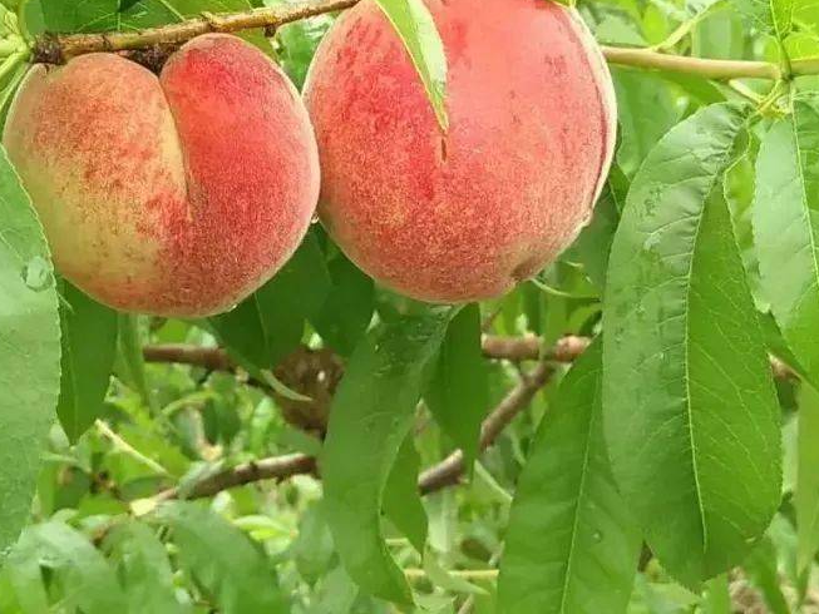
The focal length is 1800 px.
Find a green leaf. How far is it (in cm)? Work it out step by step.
Pixel: (687, 360)
Endpoints: (679, 124), (700, 583)
Span in the image = √((700 - 679)² + (583 - 124)²) = 459 px
Actual span ≈ 11.1 cm
Distance = focal length × actual span / span in the image = 1800 × 11.1 / 459 = 43.5 cm
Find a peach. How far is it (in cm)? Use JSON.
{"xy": [484, 147], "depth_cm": 41.1}
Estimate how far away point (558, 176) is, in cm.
41.9
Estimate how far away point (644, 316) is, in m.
0.43
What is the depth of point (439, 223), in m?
0.41
